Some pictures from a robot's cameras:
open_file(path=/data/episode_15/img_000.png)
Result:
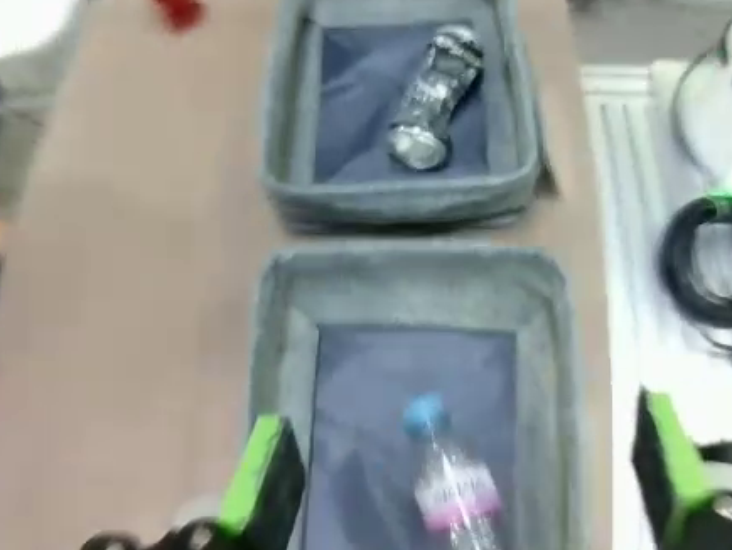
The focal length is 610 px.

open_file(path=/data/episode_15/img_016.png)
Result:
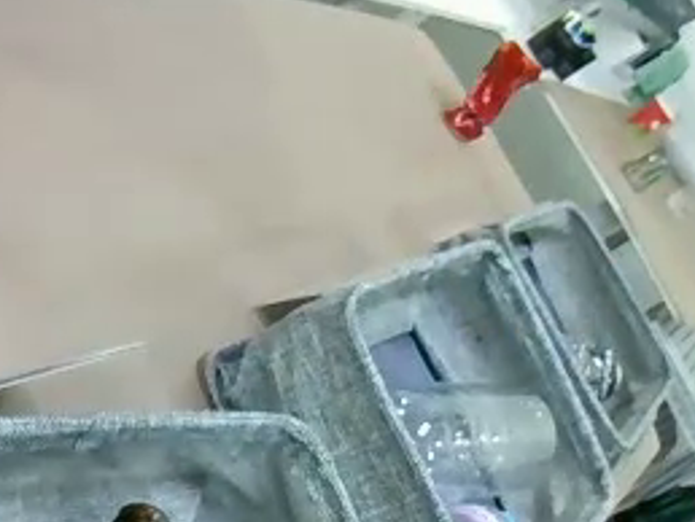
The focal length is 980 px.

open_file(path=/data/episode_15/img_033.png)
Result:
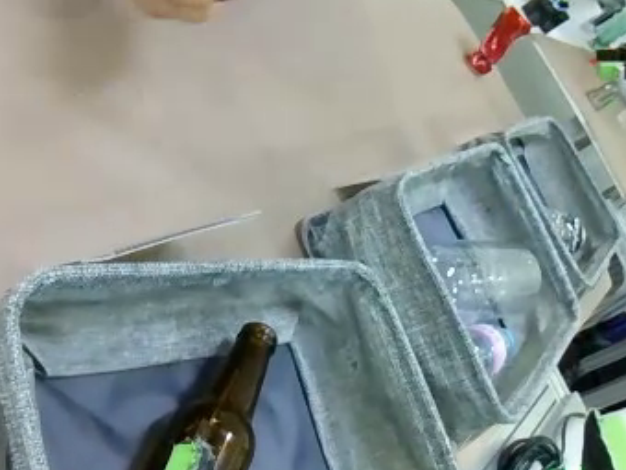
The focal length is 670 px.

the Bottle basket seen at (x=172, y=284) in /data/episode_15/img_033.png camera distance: 37 centimeters
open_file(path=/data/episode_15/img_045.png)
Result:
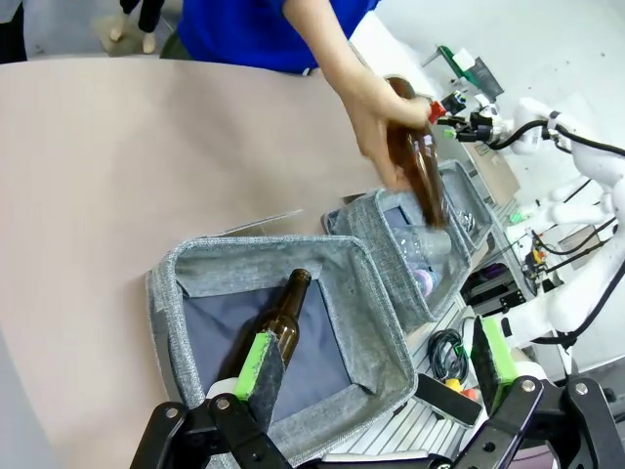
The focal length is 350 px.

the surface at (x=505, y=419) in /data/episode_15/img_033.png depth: 49 centimeters
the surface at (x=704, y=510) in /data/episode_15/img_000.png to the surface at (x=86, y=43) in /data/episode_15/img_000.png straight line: 79 centimeters
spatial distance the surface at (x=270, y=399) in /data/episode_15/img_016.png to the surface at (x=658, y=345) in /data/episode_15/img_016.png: 63 centimeters
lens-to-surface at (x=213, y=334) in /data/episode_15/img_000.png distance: 51 centimeters
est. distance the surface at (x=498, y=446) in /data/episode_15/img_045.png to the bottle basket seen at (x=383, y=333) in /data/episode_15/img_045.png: 41 centimeters
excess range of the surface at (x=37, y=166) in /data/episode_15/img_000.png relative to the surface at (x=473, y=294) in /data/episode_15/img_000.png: 15 centimeters
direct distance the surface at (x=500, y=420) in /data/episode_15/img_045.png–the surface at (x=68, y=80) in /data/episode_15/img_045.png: 53 centimeters
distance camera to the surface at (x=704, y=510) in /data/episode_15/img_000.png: 9 centimeters
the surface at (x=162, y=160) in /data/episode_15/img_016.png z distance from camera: 65 centimeters
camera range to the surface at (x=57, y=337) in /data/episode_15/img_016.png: 49 centimeters
